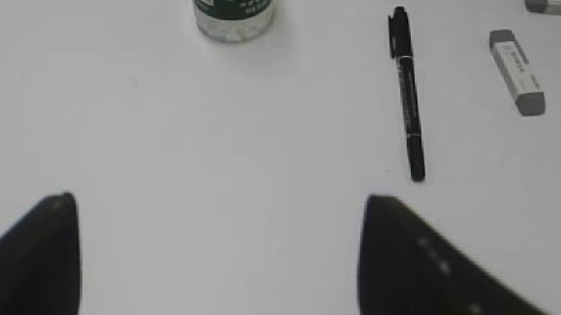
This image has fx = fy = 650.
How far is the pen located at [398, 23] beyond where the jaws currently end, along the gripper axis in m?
Around 0.350 m
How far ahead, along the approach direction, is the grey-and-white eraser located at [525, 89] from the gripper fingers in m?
Around 0.289 m
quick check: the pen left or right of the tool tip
Right
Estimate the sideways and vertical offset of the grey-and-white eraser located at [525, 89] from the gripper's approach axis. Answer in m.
Right by 0.201 m, down by 0.089 m
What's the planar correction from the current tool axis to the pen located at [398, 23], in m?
Right by 0.135 m, down by 0.064 m
